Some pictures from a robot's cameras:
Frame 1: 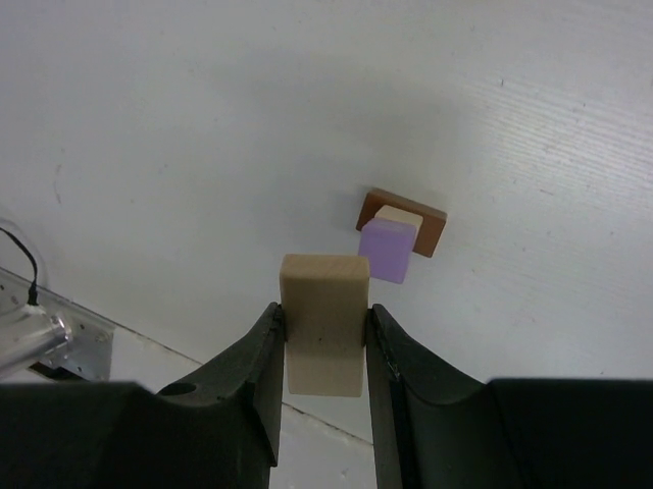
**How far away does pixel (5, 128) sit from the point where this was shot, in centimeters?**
It's roughly 41.8cm from the lens.

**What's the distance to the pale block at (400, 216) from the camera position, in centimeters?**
27.1cm, roughly.

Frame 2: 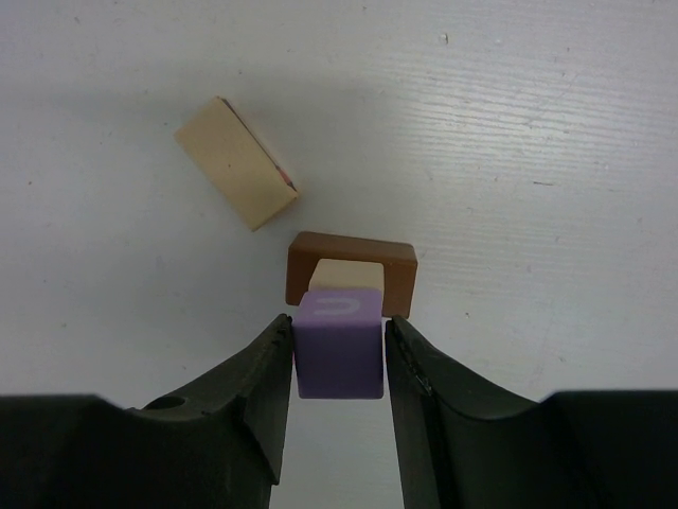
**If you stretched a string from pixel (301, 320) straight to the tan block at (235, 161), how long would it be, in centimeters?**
Roughly 9.7cm in a straight line.

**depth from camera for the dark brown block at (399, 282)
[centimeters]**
Around 19.1cm.

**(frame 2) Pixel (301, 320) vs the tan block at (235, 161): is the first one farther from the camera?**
no

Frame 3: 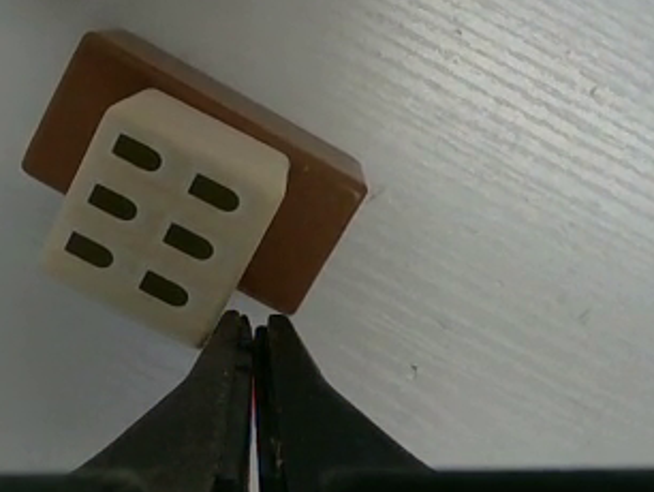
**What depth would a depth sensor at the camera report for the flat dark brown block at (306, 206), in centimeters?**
15.5cm from the camera.

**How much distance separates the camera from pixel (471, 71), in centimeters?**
I'd estimate 17.9cm.

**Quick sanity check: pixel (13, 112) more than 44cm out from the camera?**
no

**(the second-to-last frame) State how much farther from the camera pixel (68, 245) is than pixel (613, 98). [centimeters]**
Pixel (68, 245) is 4.3cm farther back.

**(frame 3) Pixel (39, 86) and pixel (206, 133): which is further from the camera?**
Pixel (39, 86) is the more distant one.

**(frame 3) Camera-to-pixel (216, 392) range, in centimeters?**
It's about 10.6cm away.

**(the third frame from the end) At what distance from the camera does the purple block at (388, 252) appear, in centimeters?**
Maybe 23.6cm.

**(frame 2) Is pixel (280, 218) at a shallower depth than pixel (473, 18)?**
no

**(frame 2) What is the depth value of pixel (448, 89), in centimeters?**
About 19.3cm.

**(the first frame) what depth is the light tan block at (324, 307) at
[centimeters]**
It's about 13.5cm away.

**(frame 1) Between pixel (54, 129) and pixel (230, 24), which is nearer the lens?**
pixel (230, 24)

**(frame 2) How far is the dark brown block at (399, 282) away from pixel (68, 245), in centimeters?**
Roughly 18.6cm in a straight line.

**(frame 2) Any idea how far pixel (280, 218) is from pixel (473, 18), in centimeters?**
About 13.0cm.

